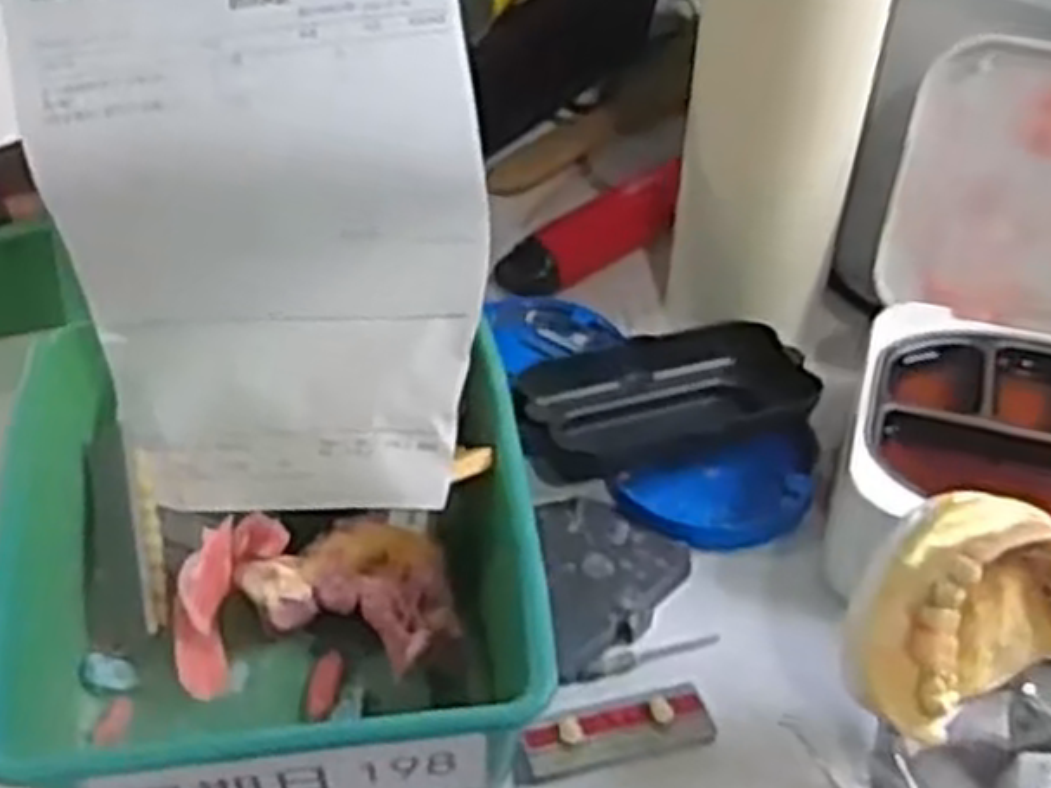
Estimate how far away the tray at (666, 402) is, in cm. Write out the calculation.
Edge pixels: (521, 433), (804, 359)
True size ≈ 11.2 cm
Size in the image = sqrt((804 - 521)^2 + (433 - 359)^2) = 293 px
Focal length ≈ 1310 px
Distance = focal length * true size / size in the image = 1310 * 11.2 / 293 = 50.1 cm
